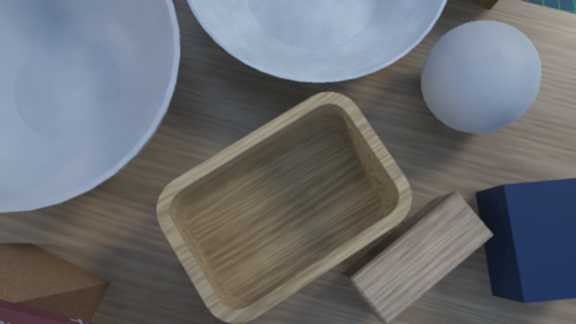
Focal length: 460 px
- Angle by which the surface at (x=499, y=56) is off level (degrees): 7
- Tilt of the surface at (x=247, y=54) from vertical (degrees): 38
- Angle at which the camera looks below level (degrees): 80
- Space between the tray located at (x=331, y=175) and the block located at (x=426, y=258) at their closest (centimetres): 0.8
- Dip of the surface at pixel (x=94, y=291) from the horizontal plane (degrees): 90
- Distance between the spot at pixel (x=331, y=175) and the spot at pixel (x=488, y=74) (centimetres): 10.9
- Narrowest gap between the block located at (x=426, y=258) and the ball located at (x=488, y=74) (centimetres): 3.9
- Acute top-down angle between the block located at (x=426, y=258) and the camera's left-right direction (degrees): 38
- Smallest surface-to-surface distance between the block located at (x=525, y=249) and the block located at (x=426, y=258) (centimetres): 1.1
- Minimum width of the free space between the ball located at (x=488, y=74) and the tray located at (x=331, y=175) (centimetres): 4.4
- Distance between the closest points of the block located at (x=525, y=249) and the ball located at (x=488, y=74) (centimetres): 3.2
